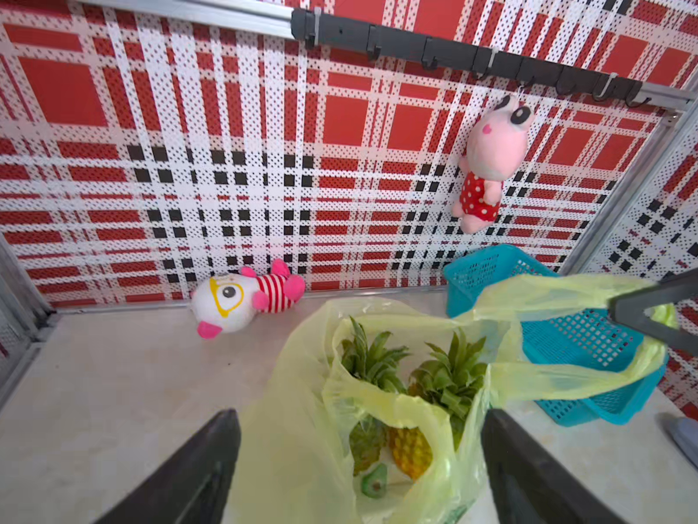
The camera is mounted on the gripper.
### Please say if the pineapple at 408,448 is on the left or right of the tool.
Easy: right.

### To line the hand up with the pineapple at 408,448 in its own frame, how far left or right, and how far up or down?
You'd move 65 mm to the right and 282 mm down.

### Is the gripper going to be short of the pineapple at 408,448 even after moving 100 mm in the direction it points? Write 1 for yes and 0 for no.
1

